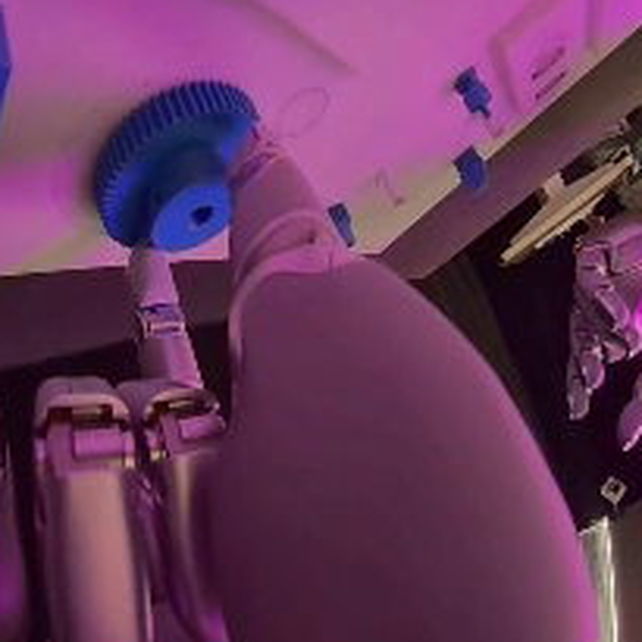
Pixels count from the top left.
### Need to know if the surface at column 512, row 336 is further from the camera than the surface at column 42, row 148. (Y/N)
Y

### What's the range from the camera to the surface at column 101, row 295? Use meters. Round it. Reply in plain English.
The range from the camera to the surface at column 101, row 295 is 0.19m.

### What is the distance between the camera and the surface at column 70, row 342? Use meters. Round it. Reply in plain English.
The z-distance from the camera to the surface at column 70, row 342 is 0.21m.

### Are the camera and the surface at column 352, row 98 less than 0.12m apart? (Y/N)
N

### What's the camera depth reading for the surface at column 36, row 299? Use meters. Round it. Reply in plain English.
The picture puts the surface at column 36, row 299 at a depth of 0.16m.

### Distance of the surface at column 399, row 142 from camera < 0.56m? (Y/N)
Y

